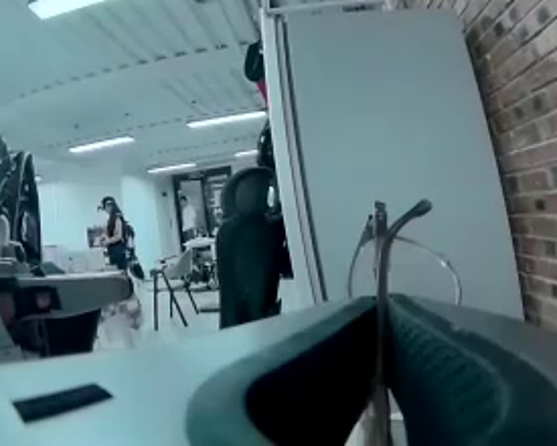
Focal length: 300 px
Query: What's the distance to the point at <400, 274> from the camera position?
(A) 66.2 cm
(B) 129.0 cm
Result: (A) 66.2 cm
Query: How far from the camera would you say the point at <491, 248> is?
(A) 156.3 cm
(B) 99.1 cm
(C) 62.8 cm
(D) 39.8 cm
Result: (C) 62.8 cm
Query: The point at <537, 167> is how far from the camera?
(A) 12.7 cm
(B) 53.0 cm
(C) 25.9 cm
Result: (B) 53.0 cm
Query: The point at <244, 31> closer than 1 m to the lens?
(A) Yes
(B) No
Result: (B) No
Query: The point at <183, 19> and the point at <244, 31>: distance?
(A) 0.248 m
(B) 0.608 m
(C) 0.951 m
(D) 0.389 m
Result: (B) 0.608 m
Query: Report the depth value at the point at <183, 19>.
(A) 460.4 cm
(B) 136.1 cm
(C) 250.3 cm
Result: (C) 250.3 cm
